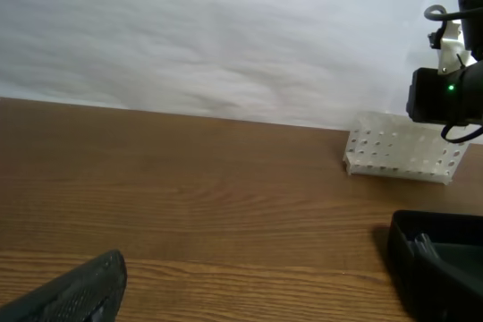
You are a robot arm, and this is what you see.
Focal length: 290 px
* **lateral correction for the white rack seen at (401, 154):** right
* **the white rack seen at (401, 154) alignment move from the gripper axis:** 0.210 meters to the right and 0.122 meters down
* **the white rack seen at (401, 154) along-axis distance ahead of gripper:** 0.360 meters
